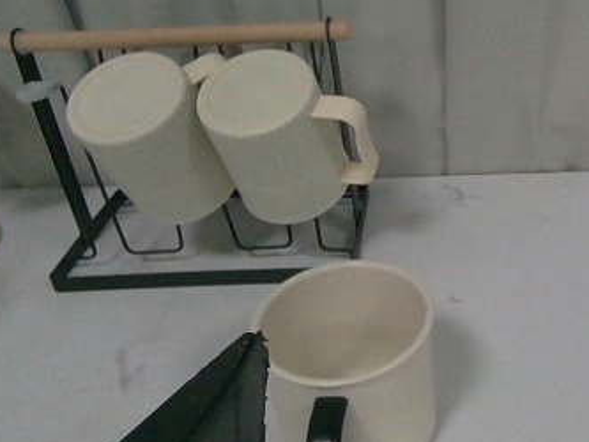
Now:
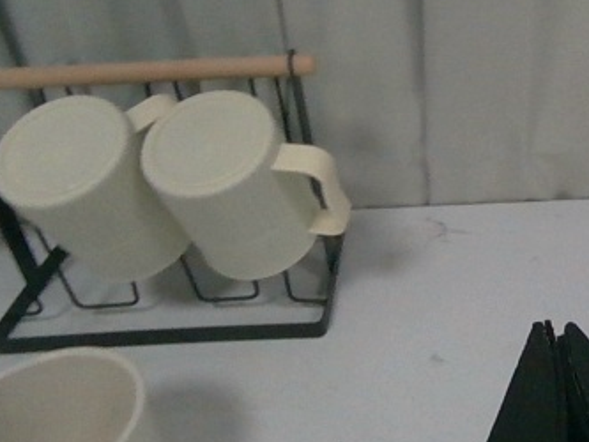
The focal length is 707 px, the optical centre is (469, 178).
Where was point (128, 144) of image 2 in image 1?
[185, 92]
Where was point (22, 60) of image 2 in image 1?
[85, 29]
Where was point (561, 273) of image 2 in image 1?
[568, 232]
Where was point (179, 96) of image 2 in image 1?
[226, 57]
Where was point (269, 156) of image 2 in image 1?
[309, 104]
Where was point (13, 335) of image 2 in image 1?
[71, 274]
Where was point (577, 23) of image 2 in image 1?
[584, 2]
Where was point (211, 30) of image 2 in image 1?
[255, 3]
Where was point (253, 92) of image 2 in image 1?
[294, 53]
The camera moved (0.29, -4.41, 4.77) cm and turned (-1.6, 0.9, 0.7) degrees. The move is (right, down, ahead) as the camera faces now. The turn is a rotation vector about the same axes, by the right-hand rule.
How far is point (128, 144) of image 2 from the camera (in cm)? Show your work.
Match in image 1: (185, 92)
Lens distortion: small
Without the rotation = (185, 92) rotated by (1.6, -0.9, -0.7) degrees = (170, 75)
Disparity in y = 75 - 144 = -69 px
Pixels from centre = 75 - 178 = -103 px
Depth = (focal length * move down - pixels from centre * move ahead) / disparity = (707 * (-4.41) - (-103) * 4.77) / (-69) = (-3117.87 - (-491.31)) / (-69) = -2626.56 / (-69) = 38.1 cm
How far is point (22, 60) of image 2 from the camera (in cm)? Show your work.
Match in image 1: (85, 29)
Lens distortion: too large to triangulate
Depth by eye ~ 49.8 cm
